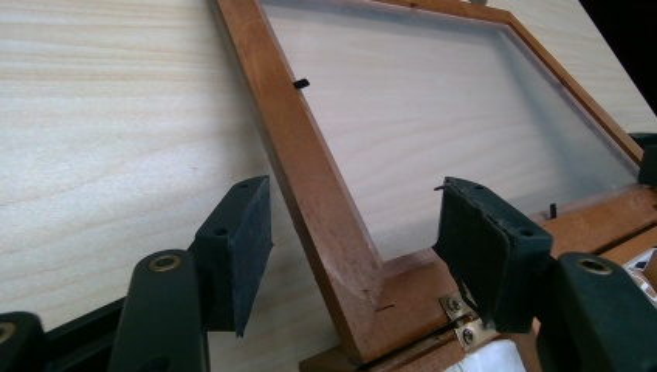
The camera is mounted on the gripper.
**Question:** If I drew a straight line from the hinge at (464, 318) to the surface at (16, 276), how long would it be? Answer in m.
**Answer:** around 0.132 meters

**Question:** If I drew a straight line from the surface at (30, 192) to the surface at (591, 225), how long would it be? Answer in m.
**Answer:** around 0.222 meters

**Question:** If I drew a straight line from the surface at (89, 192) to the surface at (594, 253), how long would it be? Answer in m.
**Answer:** around 0.200 meters

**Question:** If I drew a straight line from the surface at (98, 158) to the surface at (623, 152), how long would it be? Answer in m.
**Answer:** around 0.299 meters

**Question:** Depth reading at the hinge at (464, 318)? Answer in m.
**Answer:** around 0.099 meters

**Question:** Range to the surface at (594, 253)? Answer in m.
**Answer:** around 0.143 meters

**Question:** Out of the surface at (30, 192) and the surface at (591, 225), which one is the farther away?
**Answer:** the surface at (591, 225)

